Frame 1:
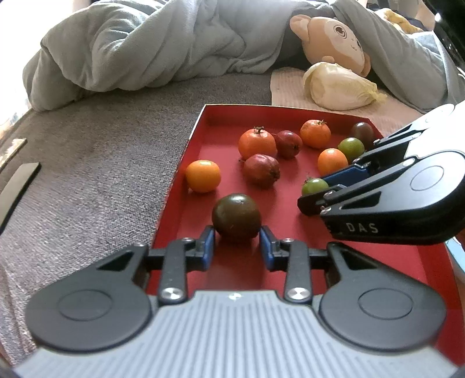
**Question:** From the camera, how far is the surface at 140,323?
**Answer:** 4.1 cm

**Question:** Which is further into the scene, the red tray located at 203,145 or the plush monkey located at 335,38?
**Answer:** the plush monkey

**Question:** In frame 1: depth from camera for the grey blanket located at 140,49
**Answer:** 29.8 cm

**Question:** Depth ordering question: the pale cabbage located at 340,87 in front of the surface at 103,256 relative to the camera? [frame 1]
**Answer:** no

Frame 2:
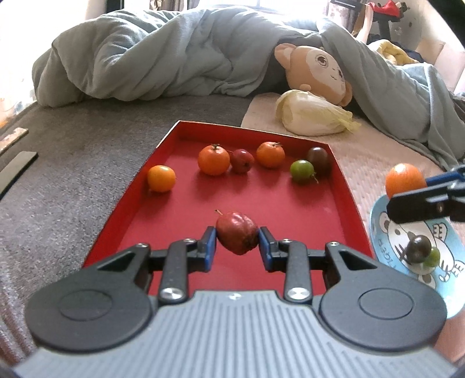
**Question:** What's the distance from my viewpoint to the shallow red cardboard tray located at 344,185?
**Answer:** 24.5 cm

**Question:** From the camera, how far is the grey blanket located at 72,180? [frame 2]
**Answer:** 23.9 cm

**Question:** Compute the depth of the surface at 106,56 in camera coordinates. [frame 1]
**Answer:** 27.4 cm

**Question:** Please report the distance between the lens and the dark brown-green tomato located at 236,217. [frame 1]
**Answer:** 14.2 cm

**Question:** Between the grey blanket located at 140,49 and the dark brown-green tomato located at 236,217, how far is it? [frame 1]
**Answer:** 33.6 cm

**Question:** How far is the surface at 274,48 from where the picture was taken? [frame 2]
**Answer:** 44.9 cm

